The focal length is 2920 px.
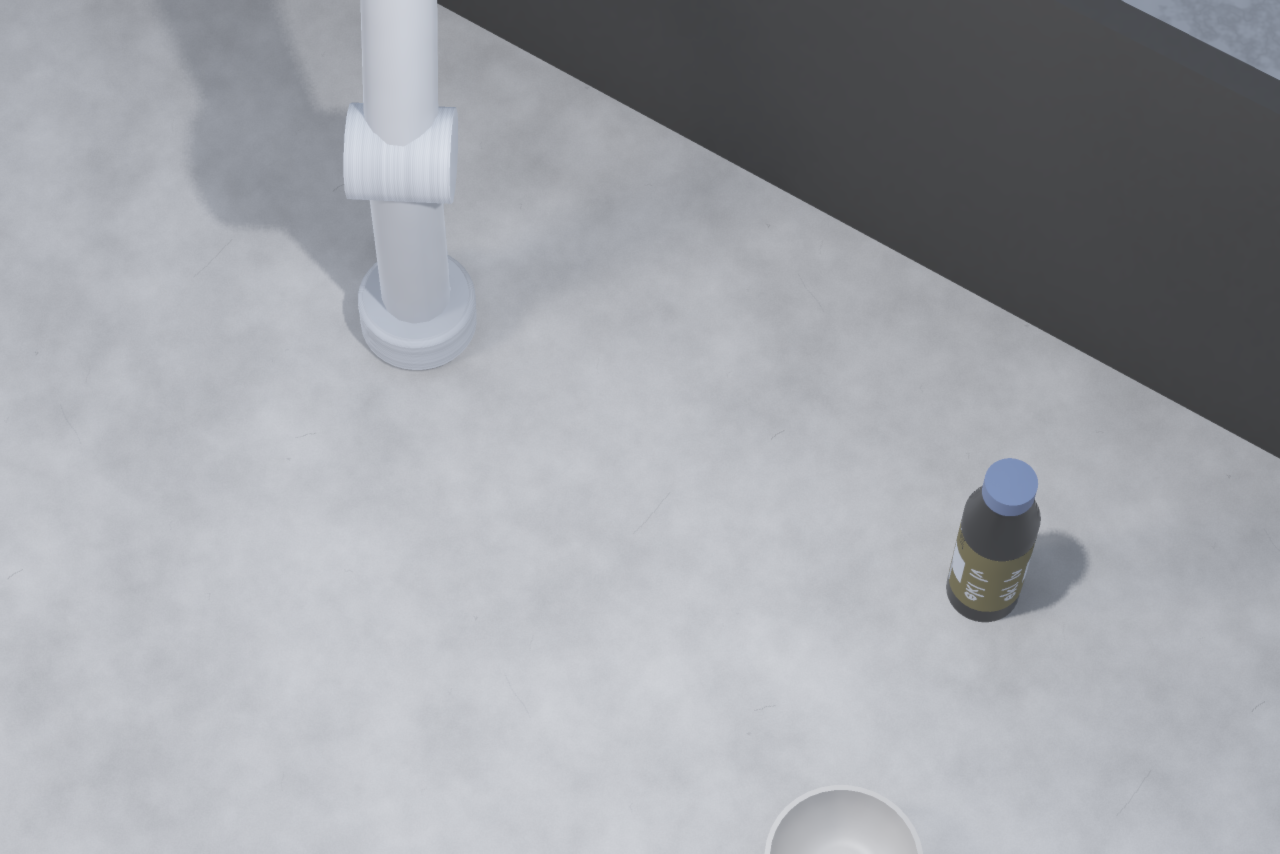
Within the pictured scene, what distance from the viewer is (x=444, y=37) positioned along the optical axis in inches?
76.59

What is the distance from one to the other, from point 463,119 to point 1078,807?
60.4 cm

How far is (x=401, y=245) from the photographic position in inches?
67.72

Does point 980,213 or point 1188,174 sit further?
point 980,213

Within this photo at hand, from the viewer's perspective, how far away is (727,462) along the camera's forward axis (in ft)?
5.883

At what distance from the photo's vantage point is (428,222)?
170.7cm

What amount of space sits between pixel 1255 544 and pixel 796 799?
337mm

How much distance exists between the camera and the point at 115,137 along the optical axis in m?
1.903

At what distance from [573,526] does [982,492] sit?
0.267 metres

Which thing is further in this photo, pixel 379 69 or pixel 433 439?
pixel 433 439

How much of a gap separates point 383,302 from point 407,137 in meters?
0.185

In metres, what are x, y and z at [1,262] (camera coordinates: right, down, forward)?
(-0.406, -0.104, 1.856)

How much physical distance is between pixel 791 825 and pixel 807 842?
16 mm

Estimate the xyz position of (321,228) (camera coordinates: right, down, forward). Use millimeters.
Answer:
(-204, -127, 1871)

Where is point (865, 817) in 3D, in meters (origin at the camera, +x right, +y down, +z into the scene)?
(0.129, 0.223, 1.668)

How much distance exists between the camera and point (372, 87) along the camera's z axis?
5.345 feet

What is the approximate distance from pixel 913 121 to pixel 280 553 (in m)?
0.460

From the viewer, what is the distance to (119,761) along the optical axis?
5.554 feet

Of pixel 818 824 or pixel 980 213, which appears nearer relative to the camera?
pixel 818 824

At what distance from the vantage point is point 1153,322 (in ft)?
5.786

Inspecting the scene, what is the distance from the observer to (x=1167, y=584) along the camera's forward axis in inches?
69.17
